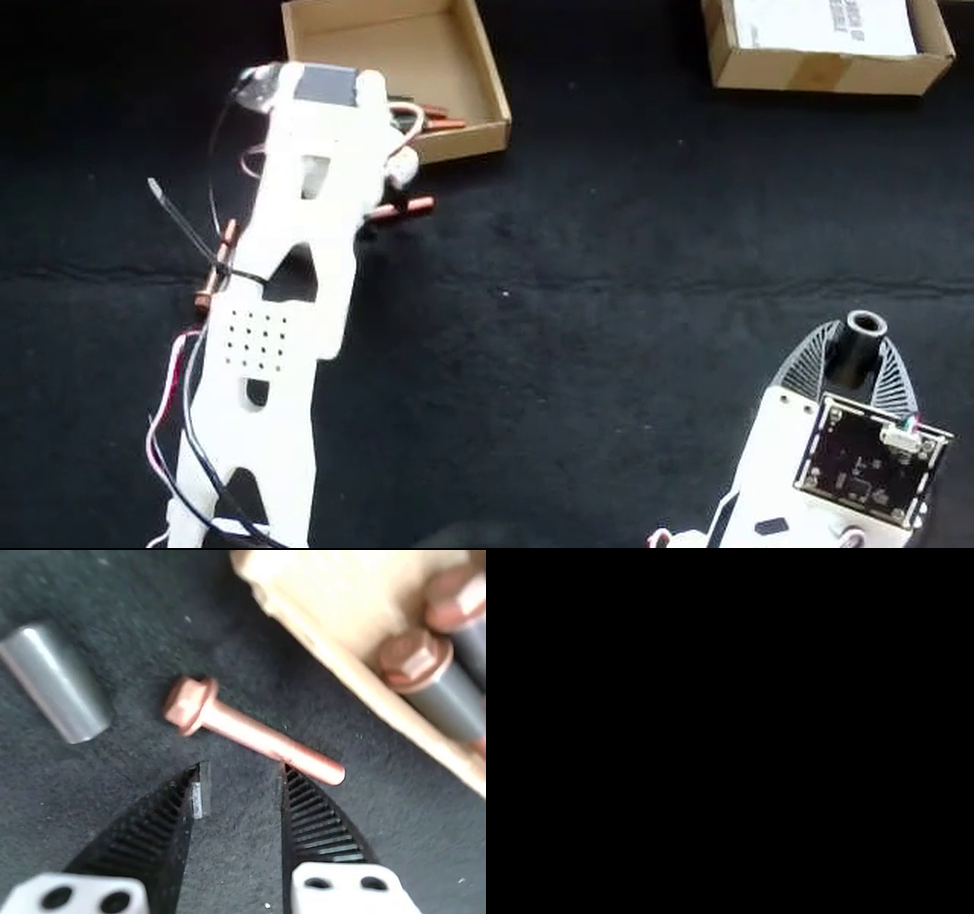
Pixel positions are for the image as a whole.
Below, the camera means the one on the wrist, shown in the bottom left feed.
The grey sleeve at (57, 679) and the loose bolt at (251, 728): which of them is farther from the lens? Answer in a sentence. The loose bolt sits farther back.
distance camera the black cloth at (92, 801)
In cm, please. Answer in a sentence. I'd say 13.9 cm.
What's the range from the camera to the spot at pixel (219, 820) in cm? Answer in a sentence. It's roughly 14.8 cm from the lens.
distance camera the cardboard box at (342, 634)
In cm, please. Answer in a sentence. The camera is 11.7 cm from the cardboard box at (342, 634).
